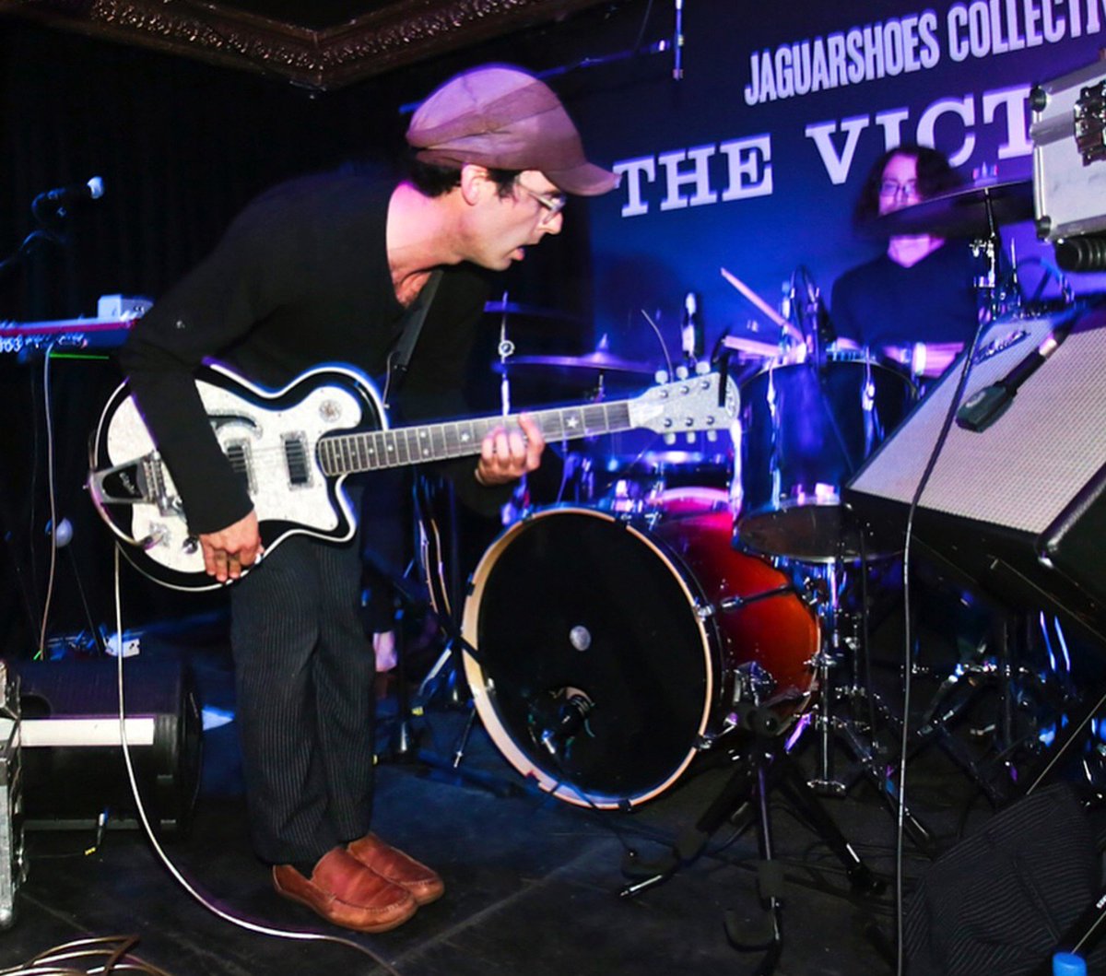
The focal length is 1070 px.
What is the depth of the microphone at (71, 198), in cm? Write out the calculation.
Edges: (31, 210), (105, 188)
Physical size across the line of sight ≈ 25.1 cm
Size in the image = sqrt((105 - 31)^2 + (210 - 188)^2) = 77 px
Distance = focal length * physical size / size in the image = 1070 * 25.1 / 77 = 348.8 cm
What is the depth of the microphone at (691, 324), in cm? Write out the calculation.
Edges: (689, 291), (693, 364)
Physical size across the line of sight ≈ 33.7 cm
Size in the image = sqrt((693 - 689)^2 + (364 - 291)^2) = 73 px
Distance = focal length * physical size / size in the image = 1070 * 33.7 / 73 = 494.0 cm
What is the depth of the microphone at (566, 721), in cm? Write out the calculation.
Edges: (562, 688), (562, 753)
Physical size across the line of sight ≈ 19.0 cm
Size in the image = 753 - 688 = 65 px
Distance = focal length * physical size / size in the image = 1070 * 19.0 / 65 = 312.8 cm
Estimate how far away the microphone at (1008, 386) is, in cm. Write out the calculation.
Edges: (955, 423), (1076, 318)
Physical size across the line of sight ≈ 23.2 cm
Size in the image = sqrt((1076 - 955)^2 + (423 - 318)^2) = 160 px
Distance = focal length * physical size / size in the image = 1070 * 23.2 / 160 = 155.2 cm
